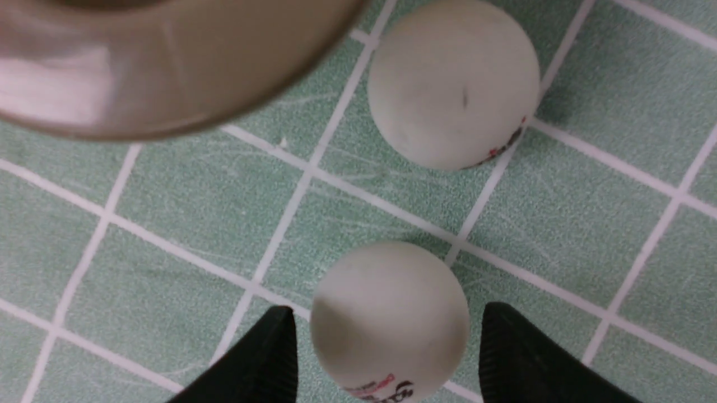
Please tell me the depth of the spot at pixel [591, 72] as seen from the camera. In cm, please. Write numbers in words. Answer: Fourteen centimetres
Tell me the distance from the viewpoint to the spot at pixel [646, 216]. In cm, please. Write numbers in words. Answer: Fourteen centimetres
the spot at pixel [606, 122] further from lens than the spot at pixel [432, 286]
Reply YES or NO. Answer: YES
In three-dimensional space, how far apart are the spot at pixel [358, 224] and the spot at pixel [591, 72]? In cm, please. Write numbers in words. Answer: Eight centimetres
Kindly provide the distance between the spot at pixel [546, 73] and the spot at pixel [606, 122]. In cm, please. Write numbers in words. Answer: Two centimetres
